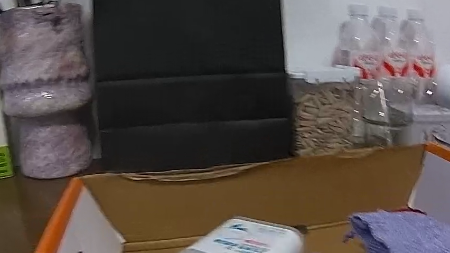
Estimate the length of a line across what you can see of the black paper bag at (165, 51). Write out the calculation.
Real size ≈ 25.1 cm
Edge pixels: (92, 56), (284, 45)
Size in the image = √((284 − 92)² + (56 − 45)²) = 192 px
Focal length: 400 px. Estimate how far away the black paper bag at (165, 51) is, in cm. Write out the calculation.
Distance = focal length × real size ÷ size in the image = 400 × 25.1 ÷ 192 = 52.3 cm
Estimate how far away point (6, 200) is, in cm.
46.8
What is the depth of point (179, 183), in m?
0.321
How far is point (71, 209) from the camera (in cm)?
26.1
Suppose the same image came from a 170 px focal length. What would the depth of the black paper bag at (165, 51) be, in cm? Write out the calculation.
Distance = focal length × real size ÷ size in the image = 170 × 25.1 ÷ 192 = 22.2 cm
